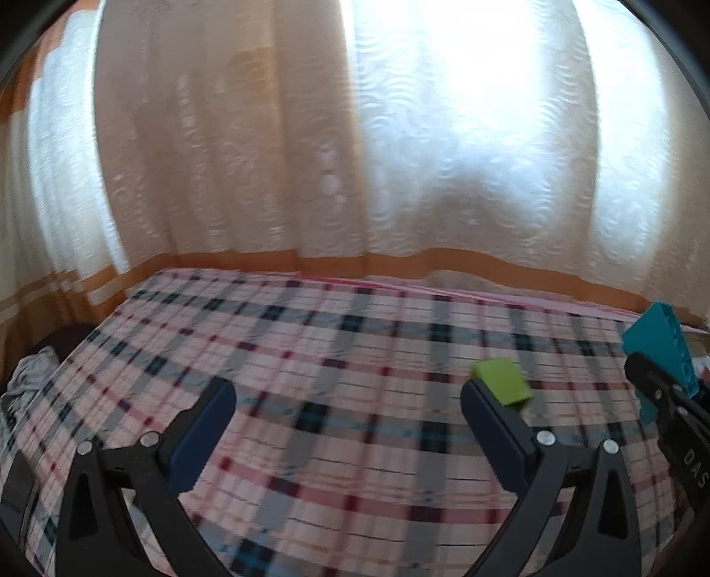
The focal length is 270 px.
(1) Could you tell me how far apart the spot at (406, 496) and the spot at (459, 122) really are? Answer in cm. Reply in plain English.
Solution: I'd say 32.9 cm.
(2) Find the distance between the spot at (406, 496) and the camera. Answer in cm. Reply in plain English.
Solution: Maybe 12.2 cm.
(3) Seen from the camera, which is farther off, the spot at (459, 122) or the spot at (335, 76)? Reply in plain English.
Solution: The spot at (459, 122).
